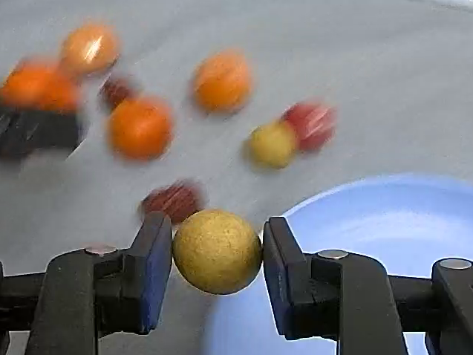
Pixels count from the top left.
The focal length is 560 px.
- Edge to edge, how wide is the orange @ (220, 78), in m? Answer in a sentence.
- I'd put it at 0.037 m.
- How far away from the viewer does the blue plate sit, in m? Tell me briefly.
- Approximately 0.279 m.
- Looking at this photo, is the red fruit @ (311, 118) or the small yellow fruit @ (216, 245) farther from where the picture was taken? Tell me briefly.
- The red fruit.
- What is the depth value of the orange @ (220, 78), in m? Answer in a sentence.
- That's 0.345 m.
